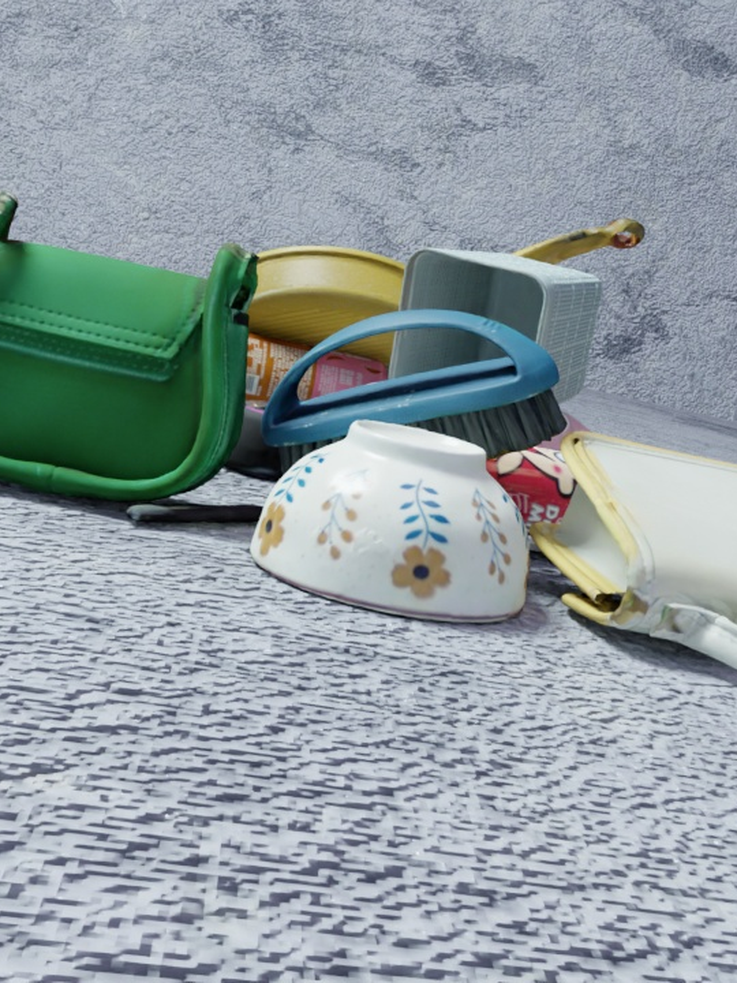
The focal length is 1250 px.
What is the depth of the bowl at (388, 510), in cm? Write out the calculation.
Opposite edges: (249, 547), (529, 547)
True size across the view ≈ 11.3 cm
Size in the image = 529 - 249 = 280 px
Depth = focal length × true size / size in the image = 1250 × 11.3 / 280 = 50.4 cm
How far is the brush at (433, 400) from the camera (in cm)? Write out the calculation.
Opposite edges: (267, 400), (558, 381)
True size across the view ≈ 13.2 cm
Size in the image = √((558 - 267)² + (400 - 381)²) = 292 px
Depth = focal length × true size / size in the image = 1250 × 13.2 / 292 = 56.5 cm
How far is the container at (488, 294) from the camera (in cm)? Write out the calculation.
Opposite edges: (399, 309), (593, 335)
True size across the view ≈ 11.8 cm
Size in the image = √((593 - 399)² + (335 - 309)²) = 196 px
Depth = focal length × true size / size in the image = 1250 × 11.8 / 196 = 75.3 cm
